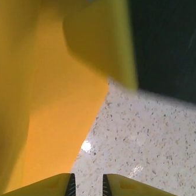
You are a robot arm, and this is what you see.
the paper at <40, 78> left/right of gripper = left
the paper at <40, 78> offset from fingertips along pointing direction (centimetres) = 6
